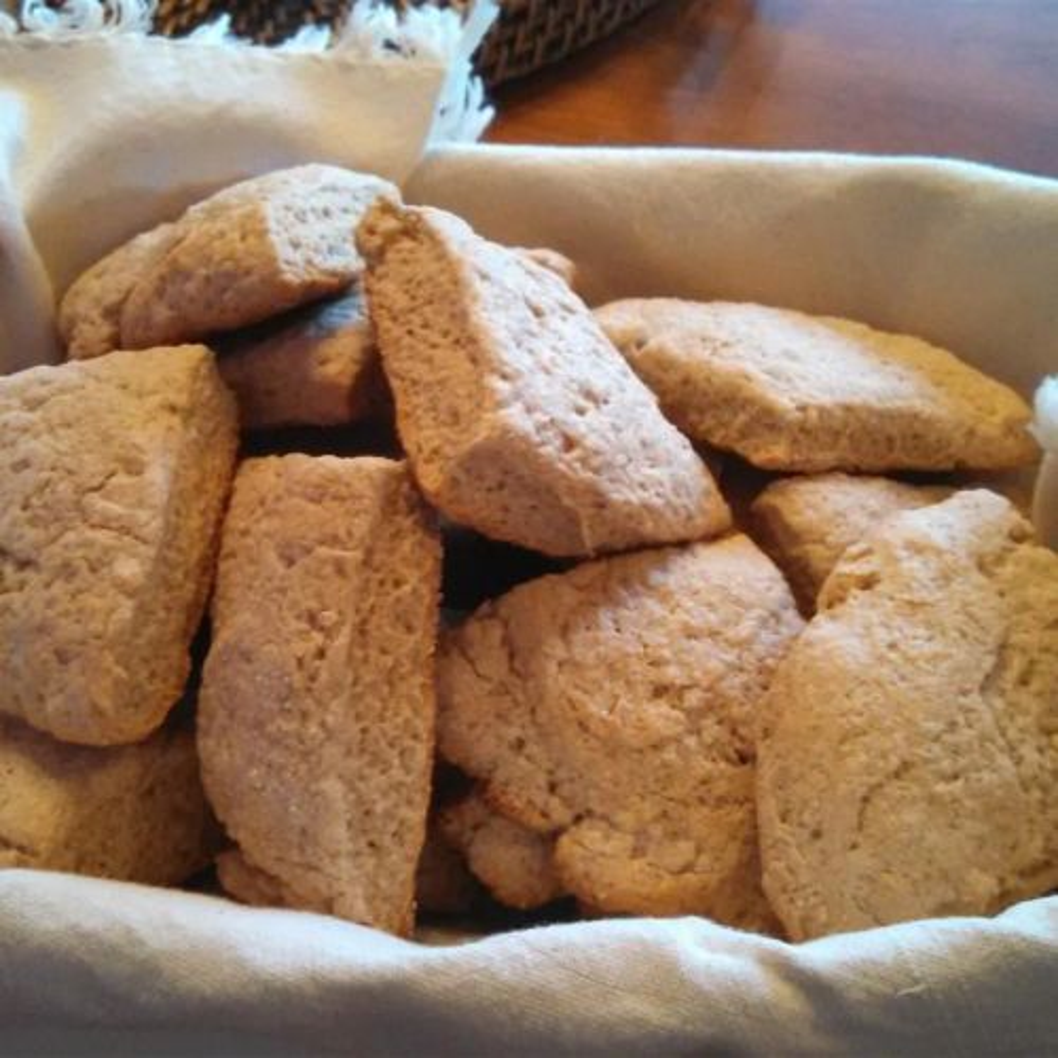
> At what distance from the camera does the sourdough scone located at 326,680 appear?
roughly 34.5 centimeters
